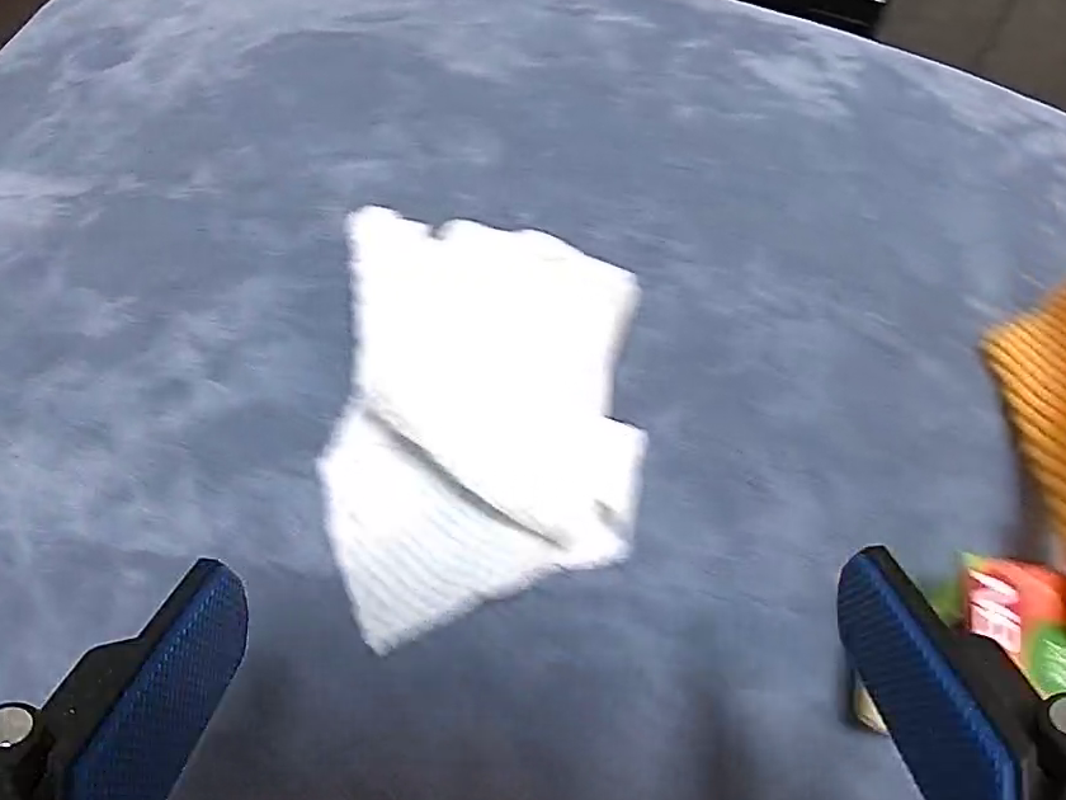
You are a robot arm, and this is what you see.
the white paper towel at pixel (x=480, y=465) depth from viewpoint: 17.9 cm
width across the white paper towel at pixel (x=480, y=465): 7.8 cm
